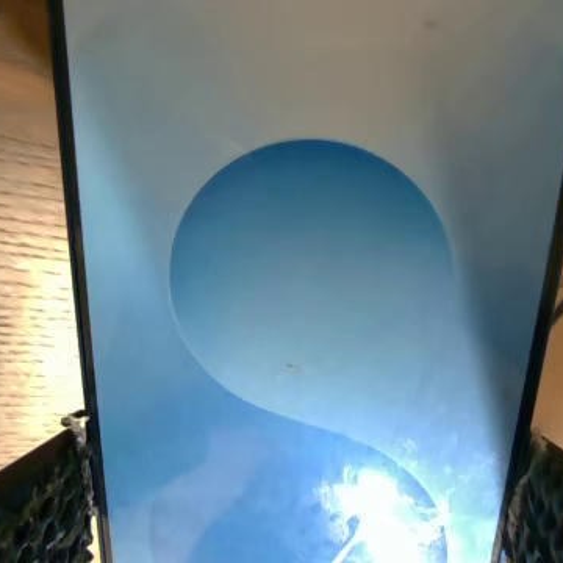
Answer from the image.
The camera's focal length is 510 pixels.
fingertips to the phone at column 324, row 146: 2.3 inches
